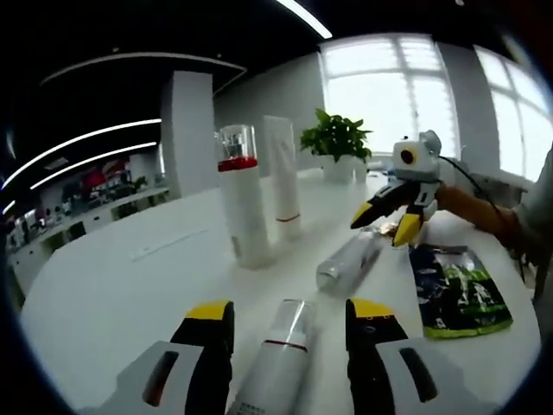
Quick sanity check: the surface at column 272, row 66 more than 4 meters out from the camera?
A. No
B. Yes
A. No
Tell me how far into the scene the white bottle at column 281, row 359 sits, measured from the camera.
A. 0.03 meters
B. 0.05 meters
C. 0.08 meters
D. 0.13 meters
C. 0.08 meters
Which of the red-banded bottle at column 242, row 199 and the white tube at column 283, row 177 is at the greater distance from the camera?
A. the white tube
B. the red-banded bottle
A. the white tube
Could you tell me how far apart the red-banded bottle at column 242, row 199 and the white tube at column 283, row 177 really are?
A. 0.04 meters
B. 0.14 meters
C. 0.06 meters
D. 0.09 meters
D. 0.09 meters
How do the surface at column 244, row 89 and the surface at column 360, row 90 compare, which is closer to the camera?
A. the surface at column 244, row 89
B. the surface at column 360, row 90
B. the surface at column 360, row 90
